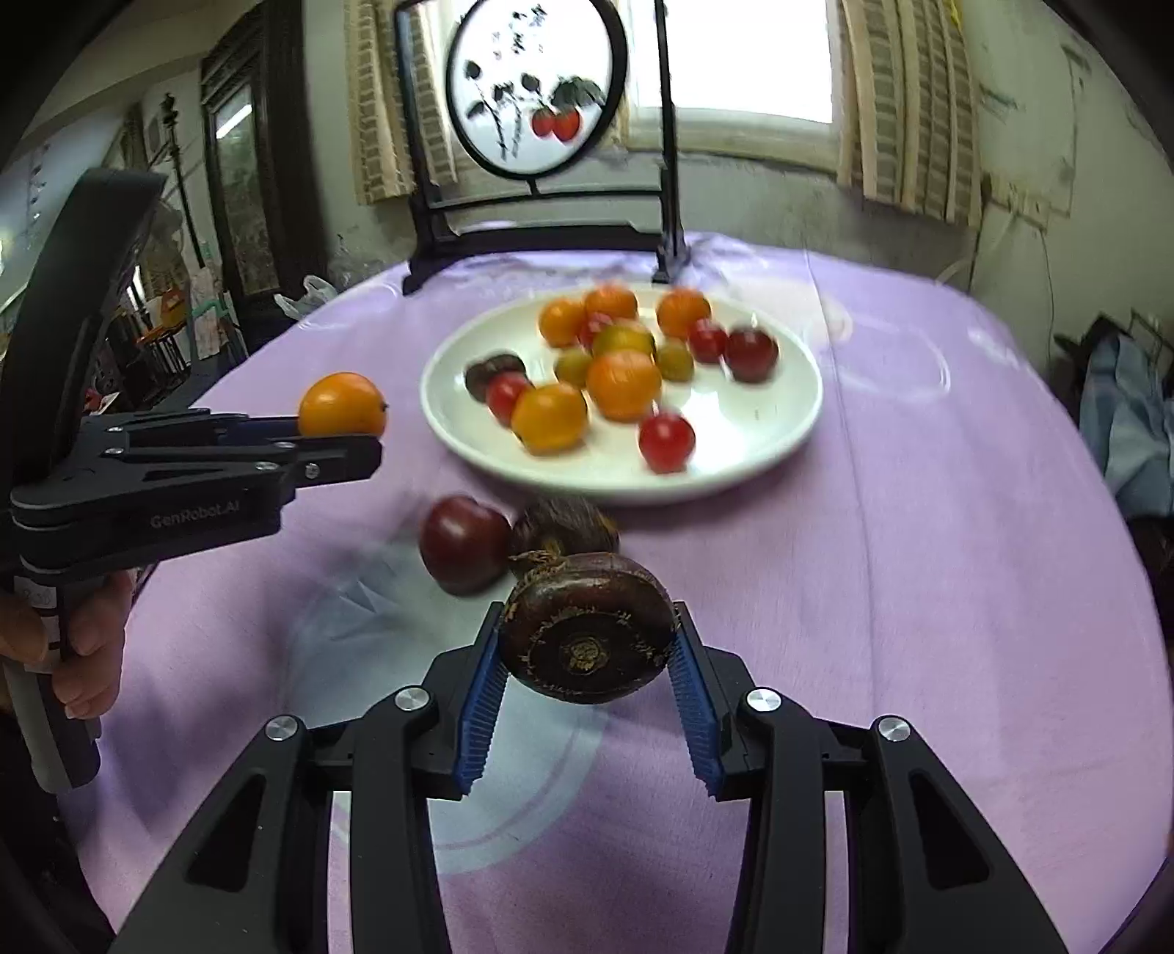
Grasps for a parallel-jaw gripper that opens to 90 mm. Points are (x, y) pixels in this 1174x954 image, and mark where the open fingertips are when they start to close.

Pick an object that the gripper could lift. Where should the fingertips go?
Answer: [[610, 485], [719, 435]]

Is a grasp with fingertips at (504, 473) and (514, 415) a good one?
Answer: No

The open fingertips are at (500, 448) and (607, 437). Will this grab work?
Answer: Yes

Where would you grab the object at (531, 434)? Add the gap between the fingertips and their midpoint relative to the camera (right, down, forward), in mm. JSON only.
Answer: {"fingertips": [[498, 447], [606, 424]], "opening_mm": 62, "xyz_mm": [-21, -36, 254]}

